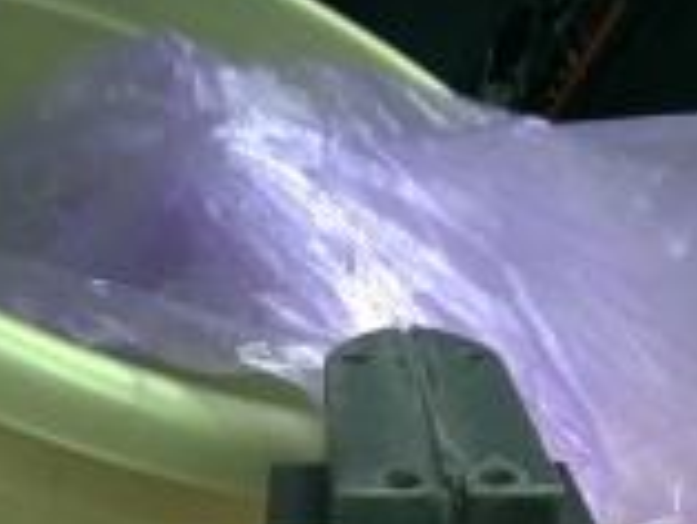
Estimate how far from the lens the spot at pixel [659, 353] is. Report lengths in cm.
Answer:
17.2cm.
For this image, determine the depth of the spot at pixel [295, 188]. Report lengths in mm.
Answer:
176mm.
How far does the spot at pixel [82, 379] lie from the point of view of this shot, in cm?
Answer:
12.2cm.
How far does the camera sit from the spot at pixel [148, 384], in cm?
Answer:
12.5cm.
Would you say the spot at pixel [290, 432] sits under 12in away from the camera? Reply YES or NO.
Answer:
YES.
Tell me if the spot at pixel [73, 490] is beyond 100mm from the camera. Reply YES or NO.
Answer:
YES.
